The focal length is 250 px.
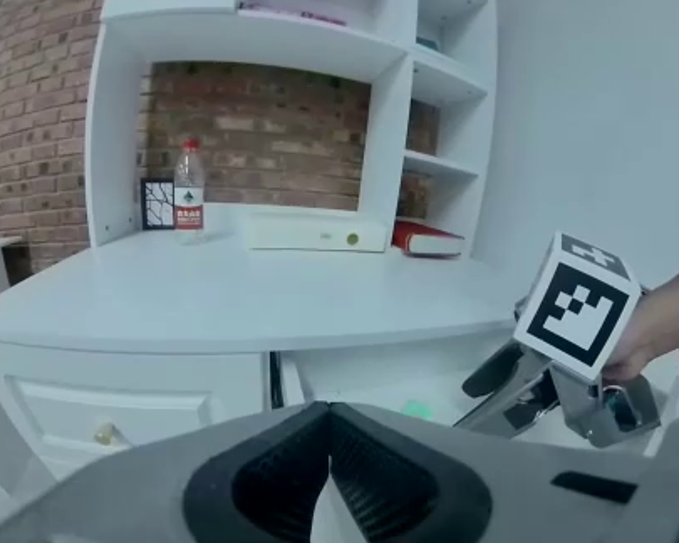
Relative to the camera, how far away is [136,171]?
1.946ft

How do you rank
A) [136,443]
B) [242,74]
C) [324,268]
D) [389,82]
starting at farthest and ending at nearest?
[242,74] → [389,82] → [324,268] → [136,443]

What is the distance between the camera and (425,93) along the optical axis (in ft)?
2.27

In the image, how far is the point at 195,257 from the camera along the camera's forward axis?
435 mm

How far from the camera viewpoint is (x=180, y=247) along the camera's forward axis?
1.619ft

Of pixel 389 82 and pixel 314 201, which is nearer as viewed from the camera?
pixel 389 82

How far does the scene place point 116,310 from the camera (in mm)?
223

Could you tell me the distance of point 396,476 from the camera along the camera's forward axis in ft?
0.20

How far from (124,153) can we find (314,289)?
0.65 meters

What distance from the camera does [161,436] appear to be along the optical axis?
0.23m

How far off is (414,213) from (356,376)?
31.10 inches

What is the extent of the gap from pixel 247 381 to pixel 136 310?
0.15m

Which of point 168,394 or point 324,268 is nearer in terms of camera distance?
point 168,394

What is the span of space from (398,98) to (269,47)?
35.7cm

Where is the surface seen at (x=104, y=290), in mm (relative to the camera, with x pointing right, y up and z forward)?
(-310, -23, 259)

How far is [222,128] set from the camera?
2.277ft

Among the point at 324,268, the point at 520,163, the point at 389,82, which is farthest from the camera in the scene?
the point at 520,163

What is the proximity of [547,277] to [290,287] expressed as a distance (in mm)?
295

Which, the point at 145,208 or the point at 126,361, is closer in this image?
the point at 126,361

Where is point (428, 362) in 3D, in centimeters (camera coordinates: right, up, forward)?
(14.0, -14.2, 37.2)

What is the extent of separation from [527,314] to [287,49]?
2.496 ft

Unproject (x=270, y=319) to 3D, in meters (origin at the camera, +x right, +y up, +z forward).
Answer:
(-0.073, -0.051, 0.259)

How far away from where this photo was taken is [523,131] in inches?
31.77
